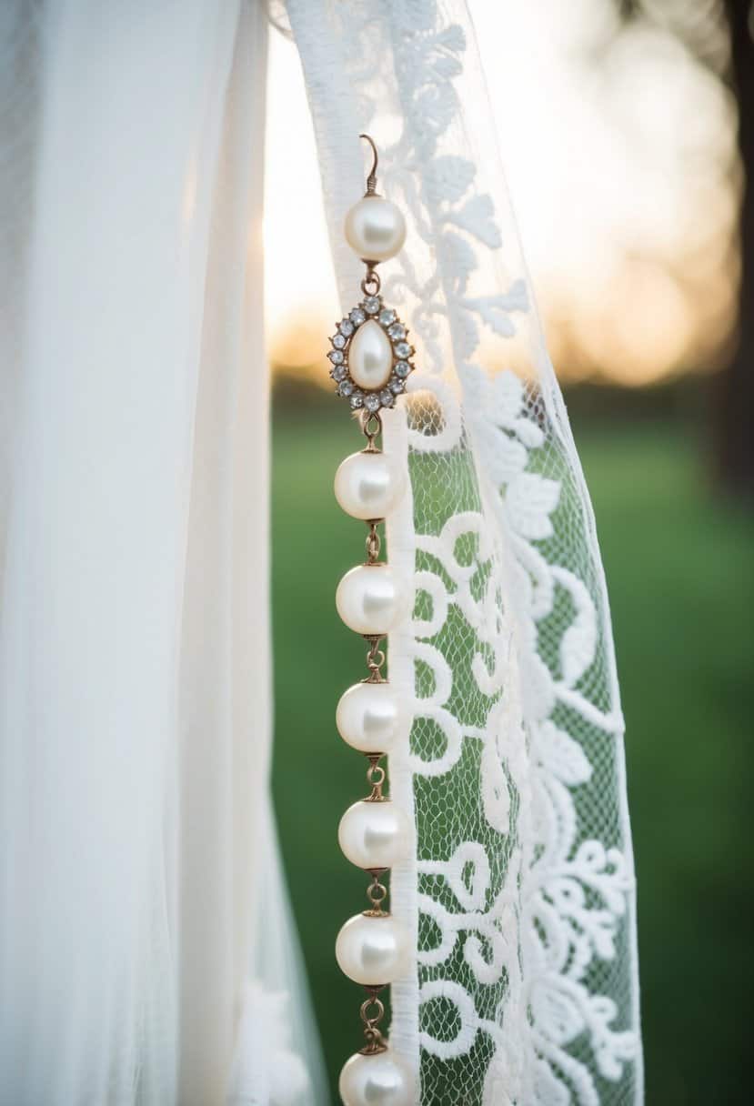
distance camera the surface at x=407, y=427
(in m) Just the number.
0.19

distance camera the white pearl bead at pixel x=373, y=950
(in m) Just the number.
0.19

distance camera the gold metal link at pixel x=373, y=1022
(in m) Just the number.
0.19

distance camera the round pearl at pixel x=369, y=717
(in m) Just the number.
0.19

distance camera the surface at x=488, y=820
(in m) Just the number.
0.19

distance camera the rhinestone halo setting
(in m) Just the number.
0.19

